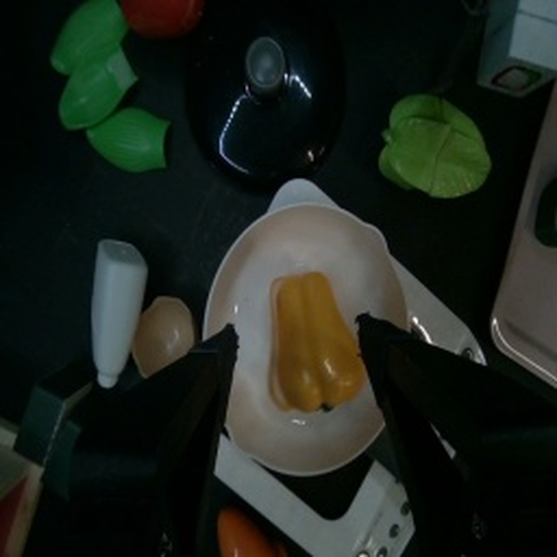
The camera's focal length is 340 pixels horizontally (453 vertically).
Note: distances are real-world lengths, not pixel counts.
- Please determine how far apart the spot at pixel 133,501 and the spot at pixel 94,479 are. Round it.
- Straight line: 1 cm.
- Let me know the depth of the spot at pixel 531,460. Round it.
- Approximately 7 cm.
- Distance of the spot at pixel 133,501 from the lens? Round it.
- Maybe 7 cm.
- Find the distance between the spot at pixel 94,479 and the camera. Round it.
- Maybe 7 cm.
